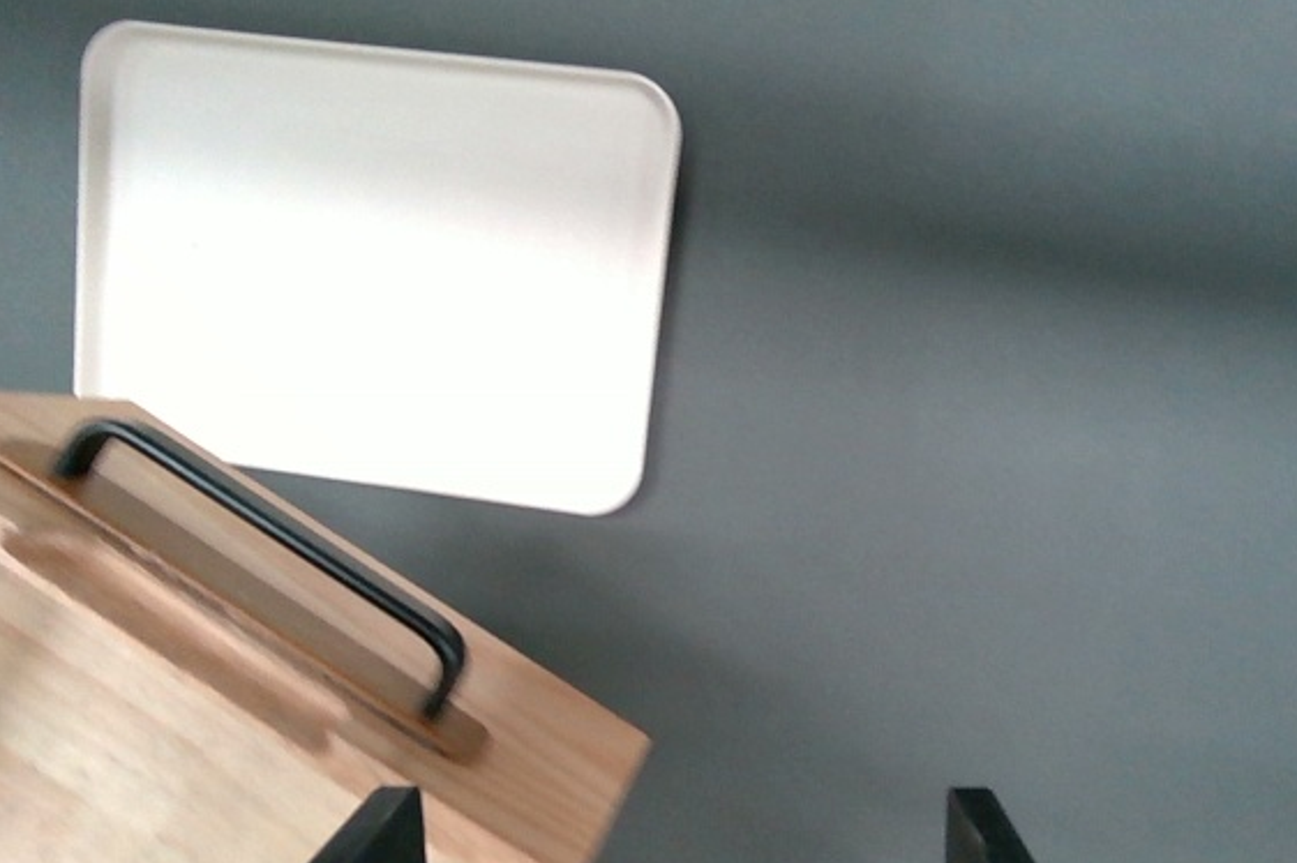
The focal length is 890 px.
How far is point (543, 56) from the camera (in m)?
0.548
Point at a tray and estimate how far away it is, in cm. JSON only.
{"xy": [375, 266], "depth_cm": 56.8}
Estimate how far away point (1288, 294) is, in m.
0.535
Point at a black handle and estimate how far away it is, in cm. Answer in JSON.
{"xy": [86, 441], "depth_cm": 31.6}
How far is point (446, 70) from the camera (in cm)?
55.0
